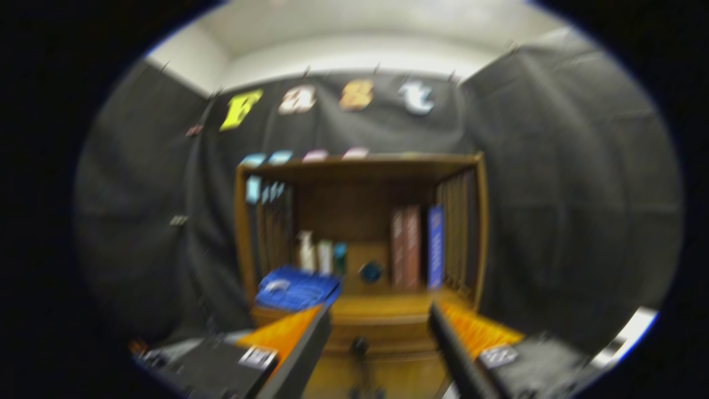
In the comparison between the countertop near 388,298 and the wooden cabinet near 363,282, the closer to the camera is the countertop.
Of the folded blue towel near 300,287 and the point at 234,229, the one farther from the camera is the point at 234,229.
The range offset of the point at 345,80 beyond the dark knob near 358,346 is 93.6 centimeters.
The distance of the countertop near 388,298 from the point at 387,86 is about 142.0 centimeters.
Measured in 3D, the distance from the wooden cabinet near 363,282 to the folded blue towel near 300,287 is 23.7 centimeters.
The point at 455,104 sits 118.8 centimeters from the camera.
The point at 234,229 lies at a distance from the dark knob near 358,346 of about 108.4 centimeters.
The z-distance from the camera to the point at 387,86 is 124.3 centimeters.
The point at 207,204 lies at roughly 112.9 centimeters from the camera.
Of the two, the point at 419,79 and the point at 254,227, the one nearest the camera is the point at 254,227.
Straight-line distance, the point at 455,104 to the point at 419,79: 34.2 centimeters.
